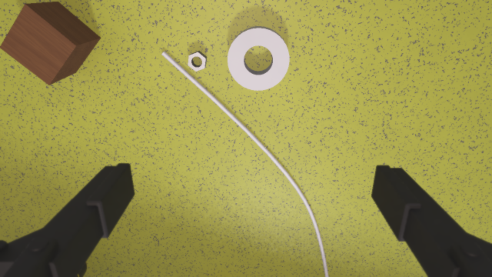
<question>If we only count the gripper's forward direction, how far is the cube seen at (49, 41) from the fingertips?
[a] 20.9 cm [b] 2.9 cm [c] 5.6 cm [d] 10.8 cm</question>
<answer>[a]</answer>
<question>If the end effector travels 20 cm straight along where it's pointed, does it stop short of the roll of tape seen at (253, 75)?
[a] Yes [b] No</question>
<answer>[a]</answer>
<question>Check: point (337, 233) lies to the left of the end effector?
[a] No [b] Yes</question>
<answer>[a]</answer>
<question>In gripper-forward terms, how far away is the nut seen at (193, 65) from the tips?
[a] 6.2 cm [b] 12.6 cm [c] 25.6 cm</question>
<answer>[c]</answer>
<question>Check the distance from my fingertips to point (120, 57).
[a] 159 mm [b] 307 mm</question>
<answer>[b]</answer>
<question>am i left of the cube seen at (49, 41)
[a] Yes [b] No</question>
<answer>[b]</answer>
